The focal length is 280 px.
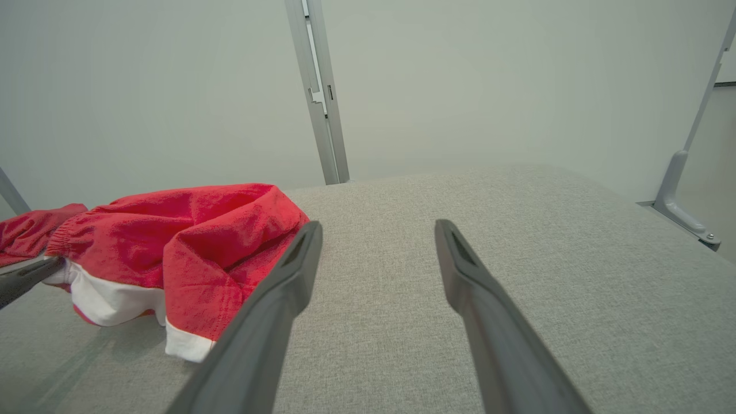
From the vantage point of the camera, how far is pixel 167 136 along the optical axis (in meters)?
0.699

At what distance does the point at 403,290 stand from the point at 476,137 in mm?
581

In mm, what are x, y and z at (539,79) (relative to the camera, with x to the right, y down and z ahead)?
(407, -297, 656)

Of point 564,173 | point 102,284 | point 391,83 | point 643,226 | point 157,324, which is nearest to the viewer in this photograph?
point 102,284

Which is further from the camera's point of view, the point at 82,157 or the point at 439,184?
the point at 82,157

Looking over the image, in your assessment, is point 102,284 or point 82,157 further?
point 82,157

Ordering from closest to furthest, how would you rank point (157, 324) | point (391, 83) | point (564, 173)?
point (157, 324) → point (564, 173) → point (391, 83)

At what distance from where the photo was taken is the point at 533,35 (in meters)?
0.618

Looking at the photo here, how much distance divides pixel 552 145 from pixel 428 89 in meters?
0.363

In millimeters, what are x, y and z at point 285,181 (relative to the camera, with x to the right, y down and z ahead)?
(-217, -63, 755)

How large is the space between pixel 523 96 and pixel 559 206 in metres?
0.439

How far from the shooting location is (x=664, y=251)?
26.5 cm

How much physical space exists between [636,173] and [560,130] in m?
0.285

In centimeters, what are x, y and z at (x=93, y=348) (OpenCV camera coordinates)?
(-23.3, 12.2, 23.0)

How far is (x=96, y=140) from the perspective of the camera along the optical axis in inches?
27.46

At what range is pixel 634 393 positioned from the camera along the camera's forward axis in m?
0.165

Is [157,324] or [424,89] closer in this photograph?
[157,324]

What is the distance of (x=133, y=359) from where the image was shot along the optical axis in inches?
8.52

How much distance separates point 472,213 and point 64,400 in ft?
1.343

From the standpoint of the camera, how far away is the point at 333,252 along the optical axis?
30.6cm

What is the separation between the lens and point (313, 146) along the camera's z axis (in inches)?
28.24

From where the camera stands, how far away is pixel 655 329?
0.649 ft

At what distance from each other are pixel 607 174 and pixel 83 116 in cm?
137.9
